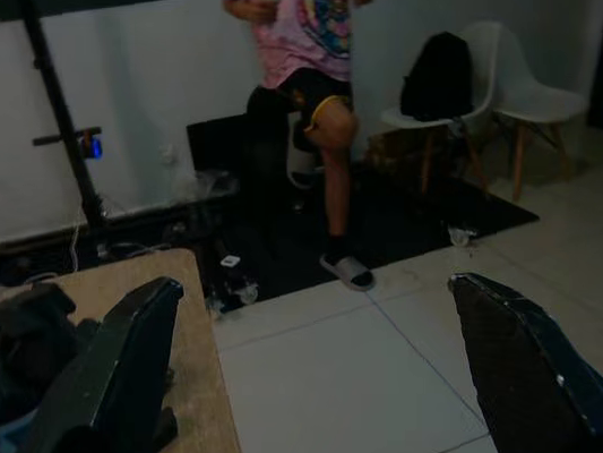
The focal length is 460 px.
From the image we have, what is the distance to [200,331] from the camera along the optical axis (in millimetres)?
392

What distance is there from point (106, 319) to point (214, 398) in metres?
0.258

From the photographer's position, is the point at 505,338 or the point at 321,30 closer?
the point at 505,338

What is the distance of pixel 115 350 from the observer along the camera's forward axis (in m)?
0.077

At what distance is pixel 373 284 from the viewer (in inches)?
64.06

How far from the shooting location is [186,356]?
365 mm

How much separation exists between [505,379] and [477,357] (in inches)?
0.53

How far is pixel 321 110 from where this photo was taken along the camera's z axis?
1371mm

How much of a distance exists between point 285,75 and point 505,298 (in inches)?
58.24

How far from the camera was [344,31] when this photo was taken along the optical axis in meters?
1.502

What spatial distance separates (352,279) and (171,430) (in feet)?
4.353

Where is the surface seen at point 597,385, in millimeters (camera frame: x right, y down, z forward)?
(46, 25, 73)

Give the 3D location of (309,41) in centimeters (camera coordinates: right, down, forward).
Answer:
(2.4, -58.0, 145.9)

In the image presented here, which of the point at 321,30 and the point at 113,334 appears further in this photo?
the point at 321,30

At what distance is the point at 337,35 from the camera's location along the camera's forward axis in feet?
4.902

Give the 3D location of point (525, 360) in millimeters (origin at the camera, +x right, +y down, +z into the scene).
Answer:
(39, 23, 82)

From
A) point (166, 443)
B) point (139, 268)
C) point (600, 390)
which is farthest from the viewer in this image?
point (139, 268)

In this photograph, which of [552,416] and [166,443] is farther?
[166,443]

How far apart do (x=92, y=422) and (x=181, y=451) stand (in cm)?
25.5

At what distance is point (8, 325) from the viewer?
0.950ft

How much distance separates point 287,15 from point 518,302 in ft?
4.913

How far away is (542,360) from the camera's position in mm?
77

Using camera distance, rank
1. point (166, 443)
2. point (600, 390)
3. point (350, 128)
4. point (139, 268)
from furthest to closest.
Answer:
point (350, 128) → point (139, 268) → point (166, 443) → point (600, 390)
